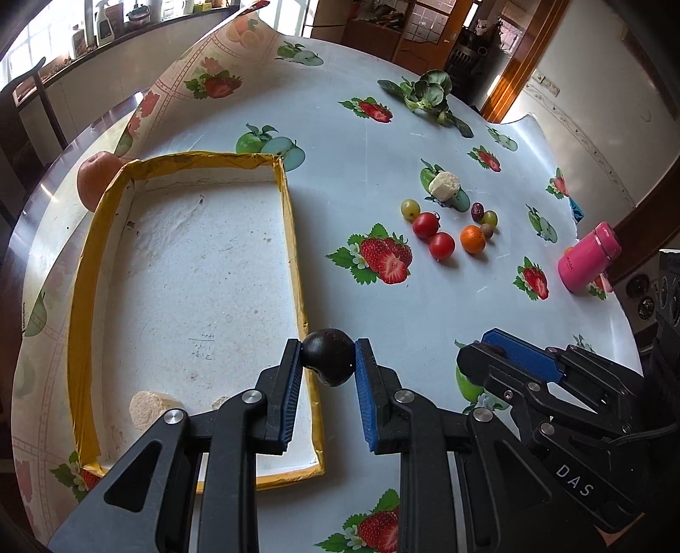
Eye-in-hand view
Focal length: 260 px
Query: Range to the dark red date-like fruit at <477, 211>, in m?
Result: Approximately 0.324m
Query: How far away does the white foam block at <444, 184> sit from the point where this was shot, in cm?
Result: Approximately 30.1cm
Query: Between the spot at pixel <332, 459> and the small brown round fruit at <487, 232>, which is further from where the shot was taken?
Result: The small brown round fruit at <487, 232>
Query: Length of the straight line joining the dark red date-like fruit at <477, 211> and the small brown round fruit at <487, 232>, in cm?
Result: Approximately 3.9cm
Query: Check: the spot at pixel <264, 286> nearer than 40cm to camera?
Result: Yes
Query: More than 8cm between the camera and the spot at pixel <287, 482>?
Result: Yes
